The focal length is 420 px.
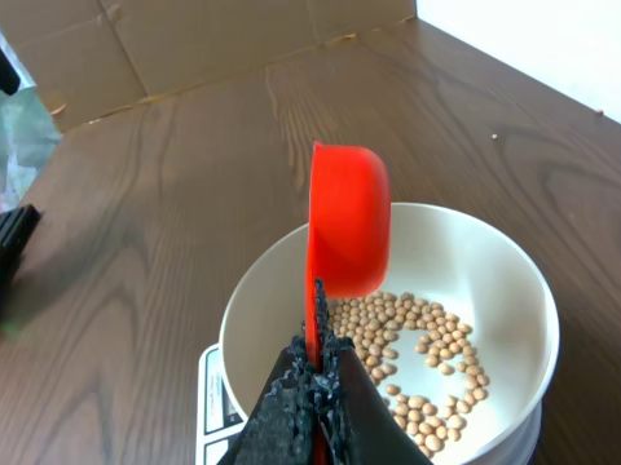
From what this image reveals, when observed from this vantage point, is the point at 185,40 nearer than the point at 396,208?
No

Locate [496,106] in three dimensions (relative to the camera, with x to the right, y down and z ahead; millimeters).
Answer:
(237, -161, 535)

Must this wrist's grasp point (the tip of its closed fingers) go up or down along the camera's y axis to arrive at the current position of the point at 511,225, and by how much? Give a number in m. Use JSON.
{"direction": "up", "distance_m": 0.041}

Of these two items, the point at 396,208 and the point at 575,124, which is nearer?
the point at 396,208

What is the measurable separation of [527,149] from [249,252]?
1.047 ft

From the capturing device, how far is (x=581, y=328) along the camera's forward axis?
0.946ft

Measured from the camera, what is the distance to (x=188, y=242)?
1.568 feet

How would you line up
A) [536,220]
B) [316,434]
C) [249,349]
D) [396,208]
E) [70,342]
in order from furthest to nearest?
1. [70,342]
2. [536,220]
3. [396,208]
4. [249,349]
5. [316,434]

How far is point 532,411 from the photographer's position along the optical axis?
0.16 meters

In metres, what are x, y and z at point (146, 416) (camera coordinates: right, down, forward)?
(-0.126, 0.142, 0.319)

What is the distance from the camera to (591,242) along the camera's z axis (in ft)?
1.12

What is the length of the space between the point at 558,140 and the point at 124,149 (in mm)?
663

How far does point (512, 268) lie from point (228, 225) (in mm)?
331

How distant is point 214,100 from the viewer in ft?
2.64

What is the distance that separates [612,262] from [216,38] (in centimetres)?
80.2

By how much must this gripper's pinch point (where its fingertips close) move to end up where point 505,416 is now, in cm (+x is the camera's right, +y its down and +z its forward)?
(9.7, 5.6, 11.1)

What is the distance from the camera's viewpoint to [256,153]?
599 millimetres

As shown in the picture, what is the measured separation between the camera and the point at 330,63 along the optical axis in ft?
2.63

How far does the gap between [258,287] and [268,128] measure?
43.6 cm

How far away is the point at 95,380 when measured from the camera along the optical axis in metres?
0.36

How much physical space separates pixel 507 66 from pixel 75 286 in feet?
2.13

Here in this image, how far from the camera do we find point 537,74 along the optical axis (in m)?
0.56

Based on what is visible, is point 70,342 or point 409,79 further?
point 409,79

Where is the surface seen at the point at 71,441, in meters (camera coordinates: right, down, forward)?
(-0.184, 0.161, 0.318)

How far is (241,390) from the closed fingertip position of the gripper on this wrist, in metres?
0.12

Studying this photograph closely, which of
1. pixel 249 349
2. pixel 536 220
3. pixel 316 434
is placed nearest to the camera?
pixel 316 434

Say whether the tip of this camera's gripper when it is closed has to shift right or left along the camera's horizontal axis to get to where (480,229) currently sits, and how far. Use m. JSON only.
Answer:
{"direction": "right", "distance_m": 0.099}
